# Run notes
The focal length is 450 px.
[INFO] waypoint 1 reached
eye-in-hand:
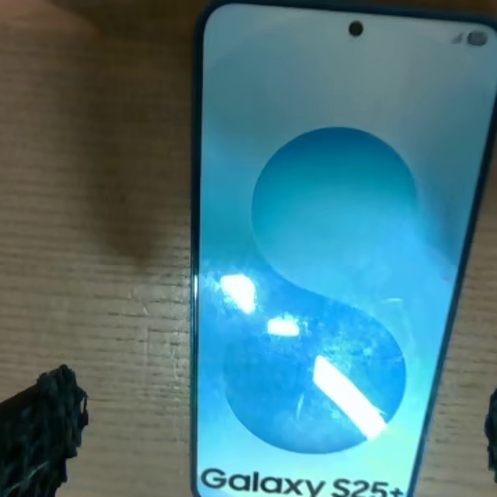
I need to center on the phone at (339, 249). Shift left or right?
right

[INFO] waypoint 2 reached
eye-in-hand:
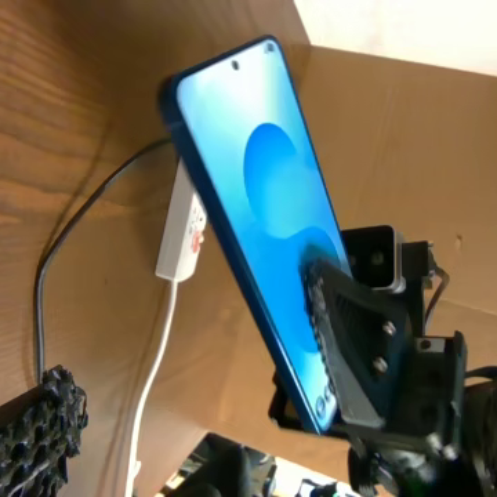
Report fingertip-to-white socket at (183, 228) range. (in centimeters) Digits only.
39.1

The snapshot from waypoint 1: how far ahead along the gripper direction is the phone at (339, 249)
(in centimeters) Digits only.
3.9

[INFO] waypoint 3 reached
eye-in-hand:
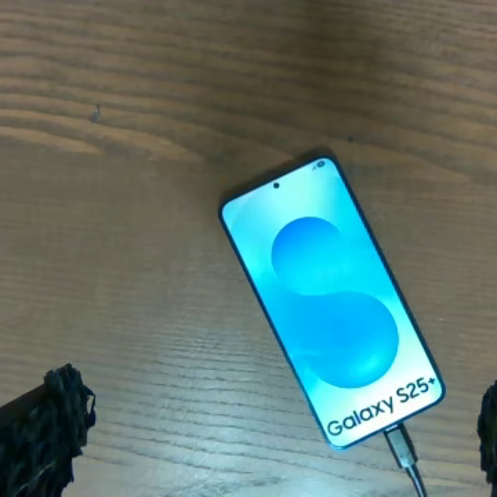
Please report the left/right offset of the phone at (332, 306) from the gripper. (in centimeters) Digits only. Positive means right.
+2.8

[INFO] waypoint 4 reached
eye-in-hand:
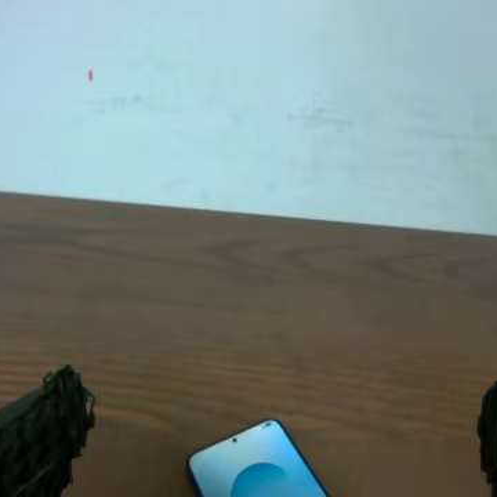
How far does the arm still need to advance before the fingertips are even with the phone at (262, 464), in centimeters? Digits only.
14.3

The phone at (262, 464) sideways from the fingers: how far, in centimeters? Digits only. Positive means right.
-1.5

